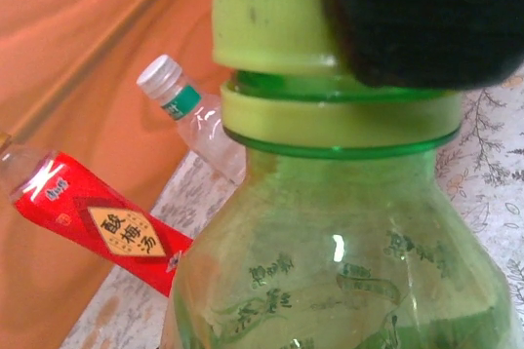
Which direction, right or left in the image, do you nudge the bottle near 53,191 to move it farther from the white cap near 161,74?
a. left b. right
Answer: a
If the robot grabbed the white cap near 161,74 when it meant to grab the bottle near 53,191, did it err to the left or right?
a. left b. right
Answer: b
If y grows downward from the top of the photo, does the white cap near 161,74 have a bigger y than the bottle near 53,191?
a. yes b. no
Answer: b
